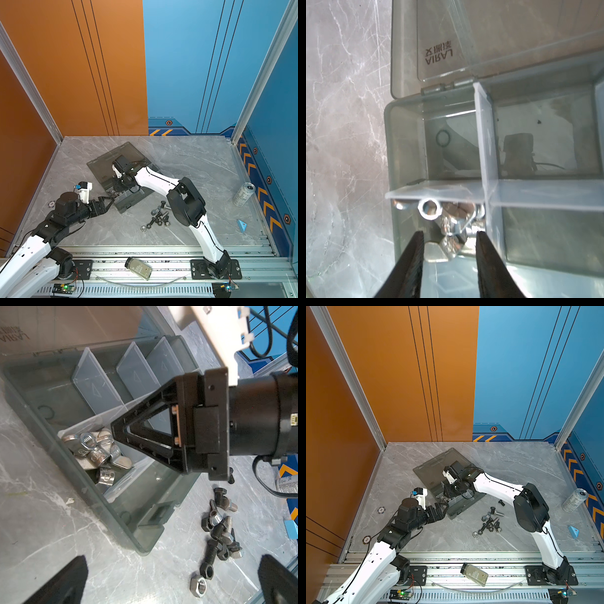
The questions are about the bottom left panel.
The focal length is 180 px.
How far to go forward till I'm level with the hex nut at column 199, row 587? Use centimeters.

10.2 cm.

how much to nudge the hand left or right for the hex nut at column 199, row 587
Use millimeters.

Something like 41 mm to the right.

